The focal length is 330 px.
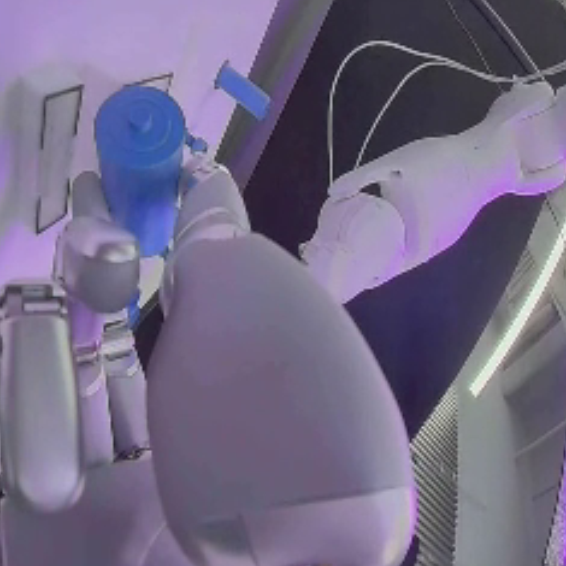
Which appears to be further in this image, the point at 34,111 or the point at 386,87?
the point at 386,87

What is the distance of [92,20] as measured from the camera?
0.298ft

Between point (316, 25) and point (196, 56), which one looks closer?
point (196, 56)

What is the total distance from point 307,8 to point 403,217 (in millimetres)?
264

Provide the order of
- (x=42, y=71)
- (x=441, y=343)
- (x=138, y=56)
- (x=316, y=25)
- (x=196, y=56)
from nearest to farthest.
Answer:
(x=42, y=71) → (x=138, y=56) → (x=196, y=56) → (x=316, y=25) → (x=441, y=343)

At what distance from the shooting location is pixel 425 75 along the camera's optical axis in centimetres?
61.0

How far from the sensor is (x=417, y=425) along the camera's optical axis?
1.193 m

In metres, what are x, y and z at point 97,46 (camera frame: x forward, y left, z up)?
(0.100, 0.069, 0.077)

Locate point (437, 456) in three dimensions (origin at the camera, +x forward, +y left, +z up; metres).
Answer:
(1.683, -0.889, -0.737)

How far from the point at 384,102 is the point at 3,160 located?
2.307ft

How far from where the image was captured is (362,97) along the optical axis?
25.81 inches

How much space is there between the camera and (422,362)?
3.578 ft

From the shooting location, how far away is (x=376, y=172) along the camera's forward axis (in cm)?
38.2

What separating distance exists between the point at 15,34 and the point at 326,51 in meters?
0.679

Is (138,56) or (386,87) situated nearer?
(138,56)

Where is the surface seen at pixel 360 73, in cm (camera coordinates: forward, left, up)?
(63.2, -17.9, 33.6)

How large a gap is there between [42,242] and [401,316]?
1047mm

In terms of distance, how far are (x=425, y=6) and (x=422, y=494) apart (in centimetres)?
161.6

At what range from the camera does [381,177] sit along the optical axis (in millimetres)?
380

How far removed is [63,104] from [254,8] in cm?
20.1

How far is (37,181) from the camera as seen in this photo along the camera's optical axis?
0.095 meters

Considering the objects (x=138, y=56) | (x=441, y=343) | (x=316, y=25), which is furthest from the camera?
(x=441, y=343)

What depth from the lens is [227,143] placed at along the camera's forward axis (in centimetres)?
38.3
